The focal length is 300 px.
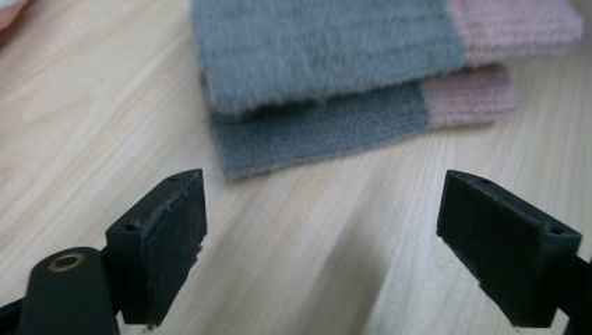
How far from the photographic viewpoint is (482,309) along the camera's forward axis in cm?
11.8

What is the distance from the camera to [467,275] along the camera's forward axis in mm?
123

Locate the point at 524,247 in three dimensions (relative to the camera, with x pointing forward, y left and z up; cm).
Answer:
(6.5, -4.9, -1.7)

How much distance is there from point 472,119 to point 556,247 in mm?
109

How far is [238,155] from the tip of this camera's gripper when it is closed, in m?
0.038

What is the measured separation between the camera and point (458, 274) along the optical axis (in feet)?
0.403

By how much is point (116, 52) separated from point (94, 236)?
0.093m

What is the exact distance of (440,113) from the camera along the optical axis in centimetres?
14.9

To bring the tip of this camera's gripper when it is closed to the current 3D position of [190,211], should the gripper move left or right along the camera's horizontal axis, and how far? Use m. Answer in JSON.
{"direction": "left", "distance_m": 0.037}

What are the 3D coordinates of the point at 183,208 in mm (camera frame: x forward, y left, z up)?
(74, 28, -10)

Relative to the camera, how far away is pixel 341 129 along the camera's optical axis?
0.138 m

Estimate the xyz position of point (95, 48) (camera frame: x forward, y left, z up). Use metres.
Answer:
(0.150, 0.100, 0.060)

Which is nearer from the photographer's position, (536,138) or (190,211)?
(190,211)

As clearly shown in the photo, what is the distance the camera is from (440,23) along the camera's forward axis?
0.417 ft

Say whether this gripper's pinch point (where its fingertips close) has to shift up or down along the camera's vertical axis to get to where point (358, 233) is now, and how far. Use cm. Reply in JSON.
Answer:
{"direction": "down", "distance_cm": 2.0}

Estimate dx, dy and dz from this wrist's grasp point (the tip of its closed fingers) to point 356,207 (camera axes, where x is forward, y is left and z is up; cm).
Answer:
(1.7, -1.6, -1.0)

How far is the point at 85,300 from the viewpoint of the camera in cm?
4.7

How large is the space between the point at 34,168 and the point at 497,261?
0.162 m

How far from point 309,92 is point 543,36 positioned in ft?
0.346

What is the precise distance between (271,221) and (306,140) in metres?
0.038

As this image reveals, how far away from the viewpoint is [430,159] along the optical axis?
0.478 ft

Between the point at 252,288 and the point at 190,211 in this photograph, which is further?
the point at 252,288

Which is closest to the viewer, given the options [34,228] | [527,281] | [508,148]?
[527,281]

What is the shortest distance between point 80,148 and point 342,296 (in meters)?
0.123

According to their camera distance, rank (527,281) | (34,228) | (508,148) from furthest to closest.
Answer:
1. (508,148)
2. (34,228)
3. (527,281)

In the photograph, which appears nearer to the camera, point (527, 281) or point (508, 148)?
point (527, 281)

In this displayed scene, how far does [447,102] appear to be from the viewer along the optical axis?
151 mm
